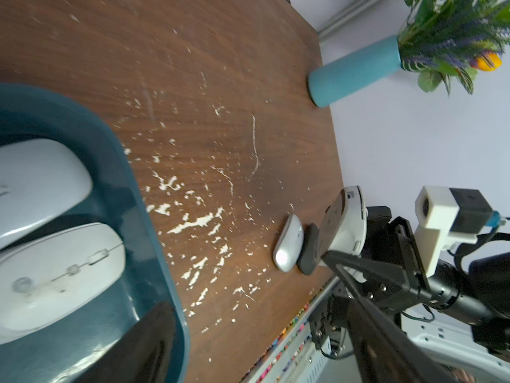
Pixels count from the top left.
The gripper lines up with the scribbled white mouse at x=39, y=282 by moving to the left.
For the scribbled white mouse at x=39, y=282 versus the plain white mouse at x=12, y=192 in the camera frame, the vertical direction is down.
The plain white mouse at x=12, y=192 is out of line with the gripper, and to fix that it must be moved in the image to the right.
